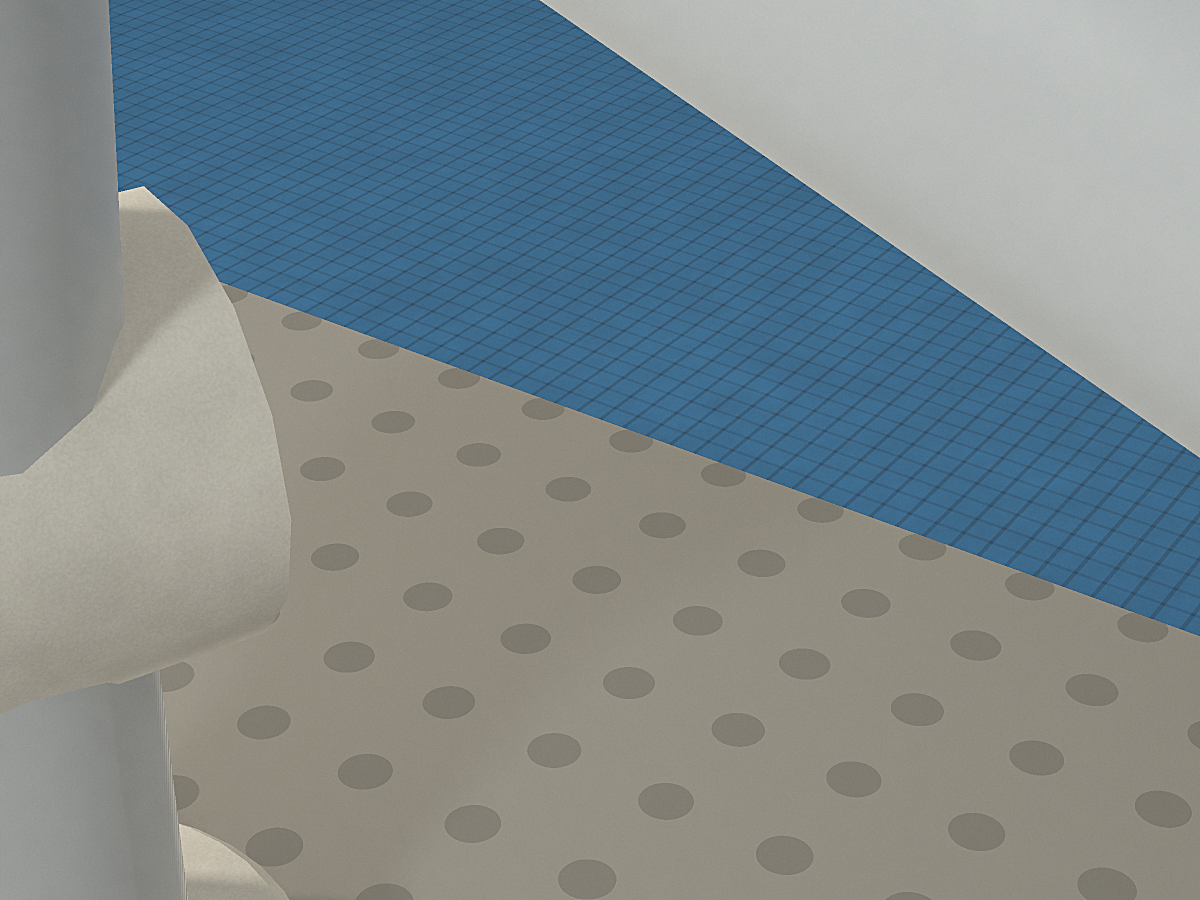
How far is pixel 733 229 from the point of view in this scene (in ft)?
8.327

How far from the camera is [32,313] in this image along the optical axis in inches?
15.59

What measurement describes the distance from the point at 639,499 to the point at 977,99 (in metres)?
0.533

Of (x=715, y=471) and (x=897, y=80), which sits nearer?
(x=897, y=80)

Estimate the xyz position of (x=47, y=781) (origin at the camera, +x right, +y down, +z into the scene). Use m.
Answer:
(-0.115, 0.069, 0.457)

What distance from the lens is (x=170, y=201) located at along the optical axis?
102.06 inches

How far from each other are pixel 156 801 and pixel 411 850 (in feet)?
0.471

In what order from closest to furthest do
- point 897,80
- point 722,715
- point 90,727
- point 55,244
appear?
point 897,80, point 55,244, point 90,727, point 722,715

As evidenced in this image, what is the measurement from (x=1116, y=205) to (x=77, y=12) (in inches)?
7.75

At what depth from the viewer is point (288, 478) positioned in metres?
0.789

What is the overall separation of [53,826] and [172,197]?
2206 millimetres

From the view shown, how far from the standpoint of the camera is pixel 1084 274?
25.8 centimetres

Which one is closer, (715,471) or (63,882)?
(63,882)

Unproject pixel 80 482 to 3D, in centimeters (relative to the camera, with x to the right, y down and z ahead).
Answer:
(-9.9, 0.6, 42.0)

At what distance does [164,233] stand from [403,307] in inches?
76.11

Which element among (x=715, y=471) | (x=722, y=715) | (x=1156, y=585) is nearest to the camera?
(x=722, y=715)

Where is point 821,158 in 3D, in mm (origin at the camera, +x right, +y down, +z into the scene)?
(27, -36, 272)

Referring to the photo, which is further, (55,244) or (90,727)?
(90,727)

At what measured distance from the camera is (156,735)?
486mm

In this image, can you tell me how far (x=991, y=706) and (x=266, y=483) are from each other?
31.3 centimetres

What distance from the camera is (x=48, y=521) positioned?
1.372 feet

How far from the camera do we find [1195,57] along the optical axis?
24.1 centimetres

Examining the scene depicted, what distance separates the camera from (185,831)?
57.8 cm
